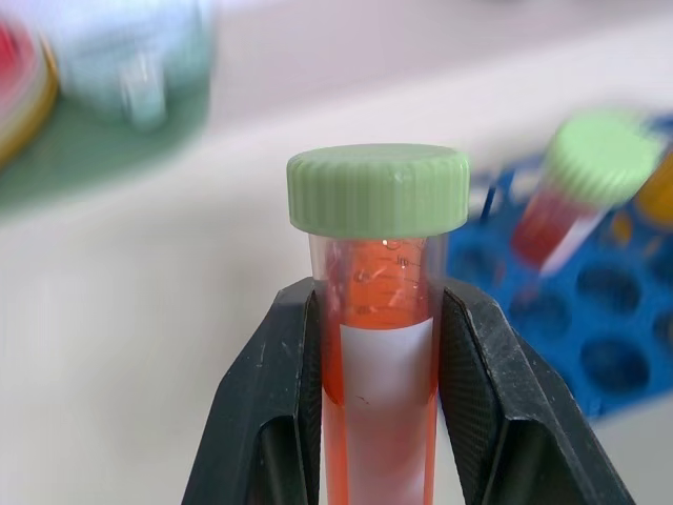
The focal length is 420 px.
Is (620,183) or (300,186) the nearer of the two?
(300,186)

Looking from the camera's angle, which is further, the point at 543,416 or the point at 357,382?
the point at 357,382

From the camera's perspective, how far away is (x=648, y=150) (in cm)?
14.0

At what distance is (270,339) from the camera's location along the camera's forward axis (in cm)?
7.2

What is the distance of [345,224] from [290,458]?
0.122ft

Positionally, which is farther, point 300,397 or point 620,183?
point 620,183

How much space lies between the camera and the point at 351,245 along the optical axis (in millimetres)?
74

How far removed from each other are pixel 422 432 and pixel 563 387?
0.035 meters

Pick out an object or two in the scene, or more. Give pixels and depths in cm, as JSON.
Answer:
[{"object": "pale green cap", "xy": [378, 189], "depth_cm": 6.7}, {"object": "red test tube", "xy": [378, 358], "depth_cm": 7.8}]

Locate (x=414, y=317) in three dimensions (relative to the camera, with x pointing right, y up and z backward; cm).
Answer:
(1.4, -1.2, -7.7)

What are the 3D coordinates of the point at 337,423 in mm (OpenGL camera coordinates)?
(0, -36, -89)

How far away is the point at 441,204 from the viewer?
69mm

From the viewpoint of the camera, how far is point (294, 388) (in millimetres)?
62

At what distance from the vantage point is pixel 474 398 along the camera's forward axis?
0.066 m

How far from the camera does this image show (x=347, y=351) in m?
0.080

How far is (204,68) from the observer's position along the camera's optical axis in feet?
1.174

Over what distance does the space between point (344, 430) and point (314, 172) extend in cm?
5.4
